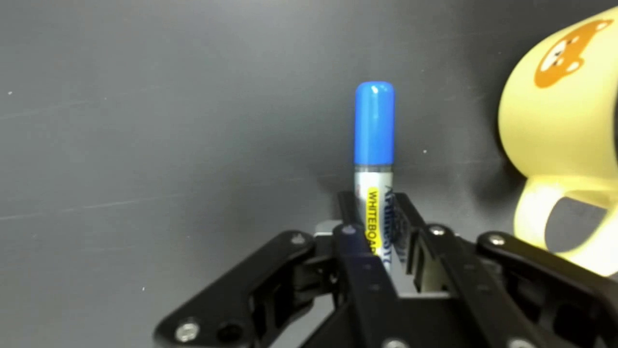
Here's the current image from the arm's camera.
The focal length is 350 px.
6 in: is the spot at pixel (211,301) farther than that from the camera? No.
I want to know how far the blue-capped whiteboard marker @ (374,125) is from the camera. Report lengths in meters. 0.159 m.
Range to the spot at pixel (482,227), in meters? 0.203 m.
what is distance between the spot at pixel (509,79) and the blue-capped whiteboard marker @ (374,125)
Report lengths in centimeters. 8.4 cm.
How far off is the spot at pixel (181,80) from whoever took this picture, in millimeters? 191 mm.
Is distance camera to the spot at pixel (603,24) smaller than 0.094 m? No.
